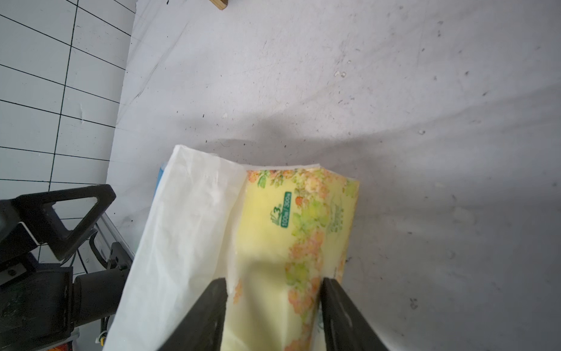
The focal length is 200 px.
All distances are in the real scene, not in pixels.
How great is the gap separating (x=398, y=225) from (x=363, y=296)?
4.4 centimetres

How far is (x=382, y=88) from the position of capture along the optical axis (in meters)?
0.12

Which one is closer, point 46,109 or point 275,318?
point 275,318

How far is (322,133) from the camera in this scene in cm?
14.5

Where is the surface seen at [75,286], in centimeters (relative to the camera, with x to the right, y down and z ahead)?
(-27.6, 13.9, 26.2)

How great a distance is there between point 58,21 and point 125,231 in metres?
0.45

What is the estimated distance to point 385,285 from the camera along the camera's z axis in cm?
11.3

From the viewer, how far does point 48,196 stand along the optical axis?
0.575 ft

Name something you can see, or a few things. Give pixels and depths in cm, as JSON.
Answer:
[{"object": "yellow pack", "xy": [267, 232], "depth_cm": 9.3}, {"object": "tabletop", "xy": [430, 150], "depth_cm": 10.7}]

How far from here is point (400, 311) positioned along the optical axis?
4.24 inches

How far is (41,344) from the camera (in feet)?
0.74

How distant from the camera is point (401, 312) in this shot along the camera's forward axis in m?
0.11

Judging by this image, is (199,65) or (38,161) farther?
(38,161)

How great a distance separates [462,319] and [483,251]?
0.03 meters

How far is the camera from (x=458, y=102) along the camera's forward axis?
102mm

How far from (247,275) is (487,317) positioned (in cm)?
10.5

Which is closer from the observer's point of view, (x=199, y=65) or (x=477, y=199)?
(x=477, y=199)

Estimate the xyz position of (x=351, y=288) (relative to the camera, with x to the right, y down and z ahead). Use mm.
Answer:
(42, 63, 123)
